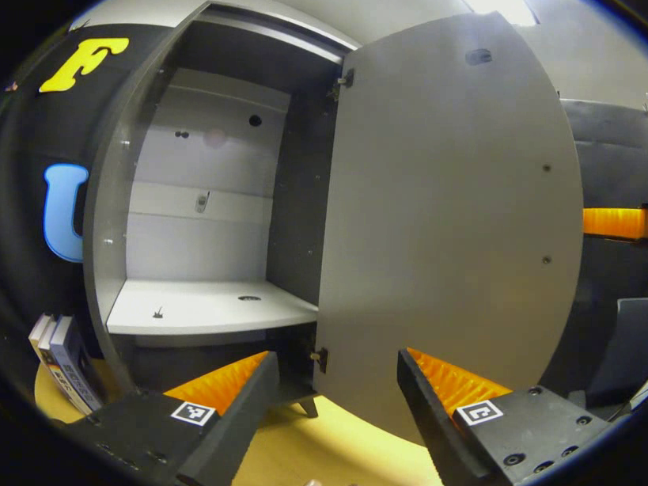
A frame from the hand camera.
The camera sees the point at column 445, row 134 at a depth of 246mm.
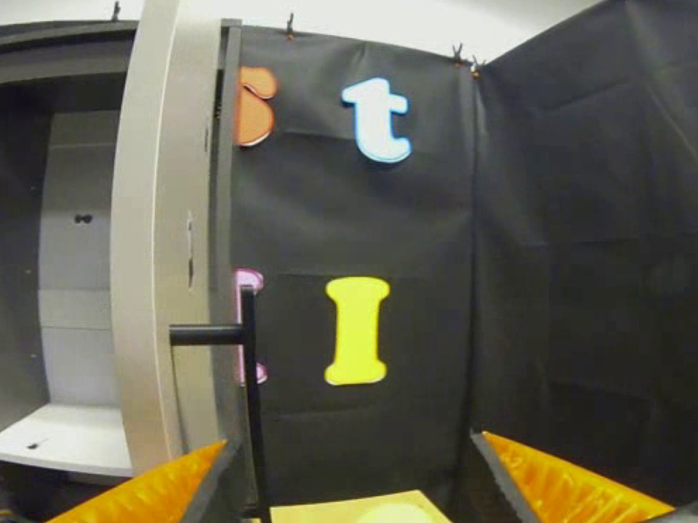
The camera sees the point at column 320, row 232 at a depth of 1124mm.
